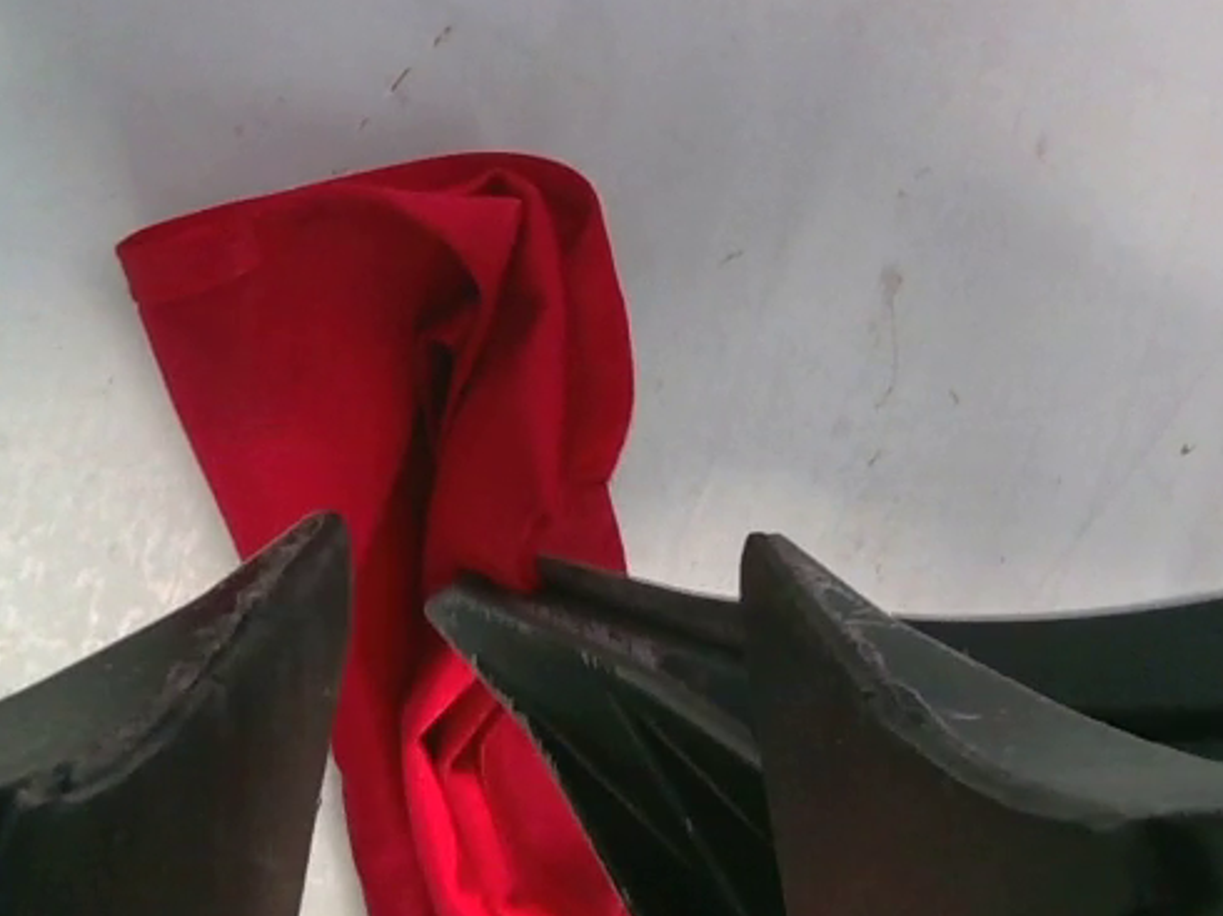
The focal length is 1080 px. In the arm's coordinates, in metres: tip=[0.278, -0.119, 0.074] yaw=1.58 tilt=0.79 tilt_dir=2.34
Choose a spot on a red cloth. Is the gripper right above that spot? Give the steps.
Red cloth: at (385, 305)
Spot straight below the gripper: (360, 436)
Offset right in the picture ≈ 0.006 m
Offset up in the picture ≈ 0.023 m
Picture right, in the arm's axes = (cos(yaw), sin(yaw)) = (cos(1.58), sin(1.58)) = (-0.009, 1.000)
Picture up, in the arm's axes = (-sin(yaw), cos(yaw)) = (-1.000, -0.009)
Move = offset right * picture right + offset up * picture up = 0.006 * (-0.009, 1.000) + 0.023 * (-1.000, -0.009) = (-0.023, 0.006) m
Target = tip + move = (0.278, -0.119) + (-0.023, 0.006) = (0.255, -0.113) m
Length of the move = sqrt((-0.023)^2 + 0.006^2) = 0.024 m
Lined up (within 0.02 m)? 0.024 >= 0.02, so no
